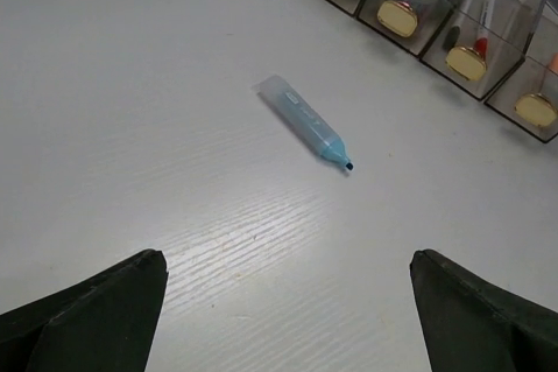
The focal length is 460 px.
[request] How far must you still advance to be level with the pen seen at (x=308, y=125)? Tell me briefly.
[reply] 20.3 cm or so.
[request] How far left or right of the fingertips is the pen seen at (x=308, y=125)? Answer in a sentence.
[reply] I'd say 0.9 cm right.
